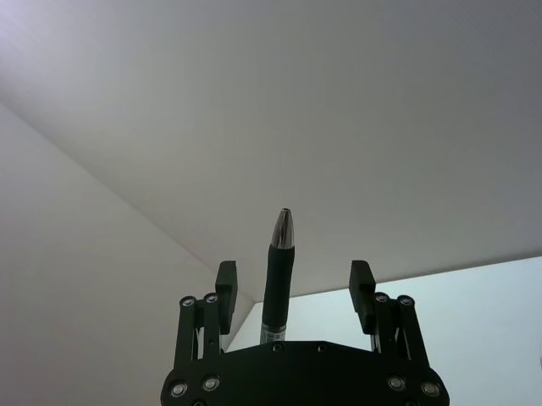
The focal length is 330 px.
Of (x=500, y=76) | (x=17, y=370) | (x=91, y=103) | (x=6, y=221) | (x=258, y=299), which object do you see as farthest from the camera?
(x=258, y=299)

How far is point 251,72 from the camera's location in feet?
1.156

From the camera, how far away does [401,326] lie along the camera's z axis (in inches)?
5.54

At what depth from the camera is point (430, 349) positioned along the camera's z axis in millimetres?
365

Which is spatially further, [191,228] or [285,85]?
[191,228]

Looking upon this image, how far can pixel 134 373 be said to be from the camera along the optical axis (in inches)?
28.12

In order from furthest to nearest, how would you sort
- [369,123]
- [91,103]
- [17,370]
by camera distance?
[17,370] → [91,103] → [369,123]

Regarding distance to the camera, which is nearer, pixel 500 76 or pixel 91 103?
pixel 500 76

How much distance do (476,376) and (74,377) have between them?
0.711 m

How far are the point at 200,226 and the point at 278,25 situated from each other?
50.7 cm

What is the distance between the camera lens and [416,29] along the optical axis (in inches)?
9.58

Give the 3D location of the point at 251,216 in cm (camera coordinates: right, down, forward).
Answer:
(-3.8, 2.4, 59.0)

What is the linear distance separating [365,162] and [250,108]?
0.147 metres

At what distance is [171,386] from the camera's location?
107mm

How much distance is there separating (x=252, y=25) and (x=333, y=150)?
0.152 meters

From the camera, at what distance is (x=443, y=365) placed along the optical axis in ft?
1.111

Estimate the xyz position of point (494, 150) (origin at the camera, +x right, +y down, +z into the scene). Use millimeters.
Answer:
(189, -45, 281)

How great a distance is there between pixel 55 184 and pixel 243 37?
652 millimetres

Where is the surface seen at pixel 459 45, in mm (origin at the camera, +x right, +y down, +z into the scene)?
(134, -114, 237)

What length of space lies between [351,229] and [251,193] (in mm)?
167

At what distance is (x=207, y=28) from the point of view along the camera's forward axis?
33.9 centimetres

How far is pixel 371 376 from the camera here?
10.1 centimetres

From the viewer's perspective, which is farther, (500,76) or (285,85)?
(285,85)
